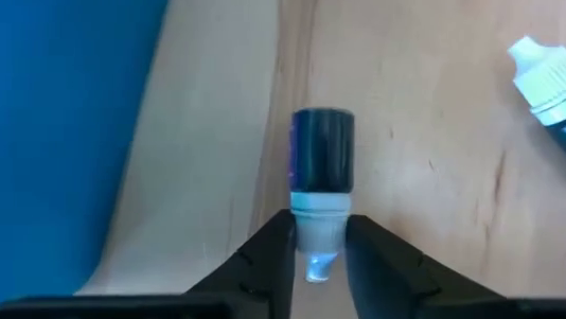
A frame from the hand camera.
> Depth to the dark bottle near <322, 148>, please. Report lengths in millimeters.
Roughly 93 millimeters.
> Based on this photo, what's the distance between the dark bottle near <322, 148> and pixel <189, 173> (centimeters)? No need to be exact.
About 5 centimeters.
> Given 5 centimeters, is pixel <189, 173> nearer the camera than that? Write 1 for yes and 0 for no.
0
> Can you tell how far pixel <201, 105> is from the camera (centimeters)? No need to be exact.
The depth is 11 centimeters.
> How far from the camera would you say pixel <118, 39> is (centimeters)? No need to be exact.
Estimated at 9 centimeters.
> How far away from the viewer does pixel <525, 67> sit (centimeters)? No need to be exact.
The depth is 10 centimeters.
